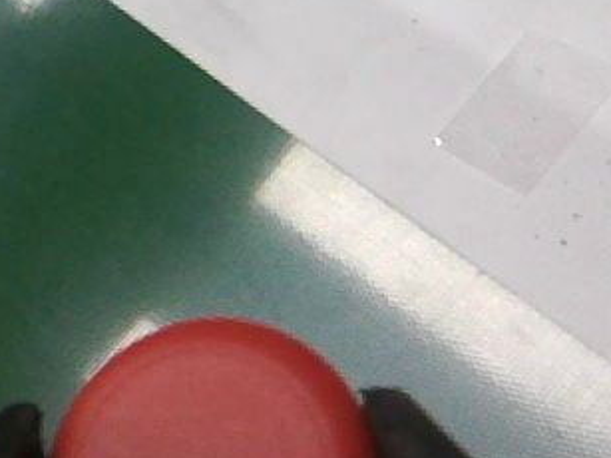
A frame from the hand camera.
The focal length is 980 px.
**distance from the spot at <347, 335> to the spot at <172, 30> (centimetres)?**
My estimate is 15.9 centimetres.

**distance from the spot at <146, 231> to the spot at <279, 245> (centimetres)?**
My estimate is 2.9 centimetres.

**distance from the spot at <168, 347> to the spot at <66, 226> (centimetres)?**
My estimate is 10.9 centimetres.

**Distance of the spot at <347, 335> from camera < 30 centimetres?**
Yes.

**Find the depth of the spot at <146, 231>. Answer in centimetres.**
The depth is 20.7 centimetres.

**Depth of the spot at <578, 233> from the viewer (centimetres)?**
26.7 centimetres, roughly.

